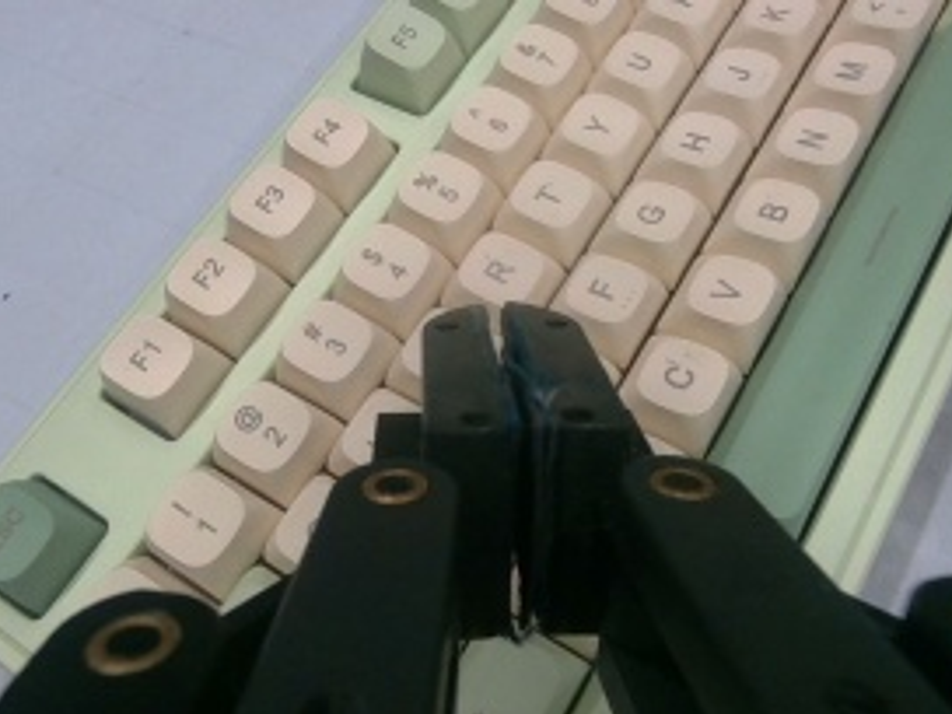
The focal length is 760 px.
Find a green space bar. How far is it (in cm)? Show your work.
Position in the image: (894, 239)
Opposite edges: (828, 233), (919, 279)
Apparent size = √((919 - 828)² + (279 - 233)²) = 102 px
Real size ≈ 1.7 cm
Depth = focal length · real size / apparent size = 760 · 1.7 / 102 = 12.7 cm
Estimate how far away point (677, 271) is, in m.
0.139
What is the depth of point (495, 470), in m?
0.083
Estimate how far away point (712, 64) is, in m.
0.153
